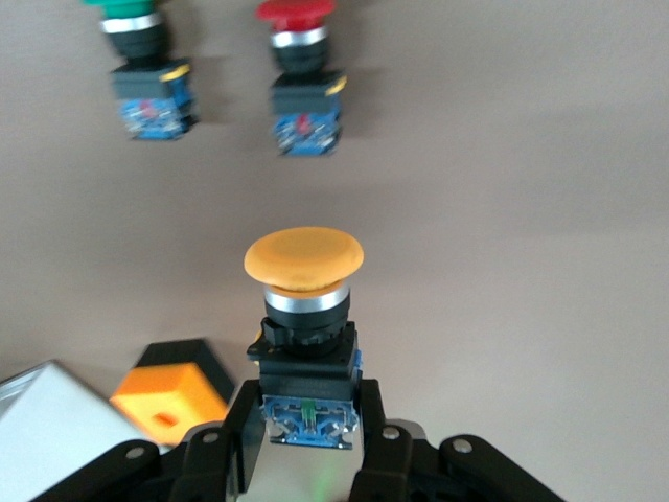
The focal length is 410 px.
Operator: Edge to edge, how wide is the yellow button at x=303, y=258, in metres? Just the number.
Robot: 0.039
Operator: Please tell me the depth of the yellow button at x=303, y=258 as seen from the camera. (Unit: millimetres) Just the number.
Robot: 131
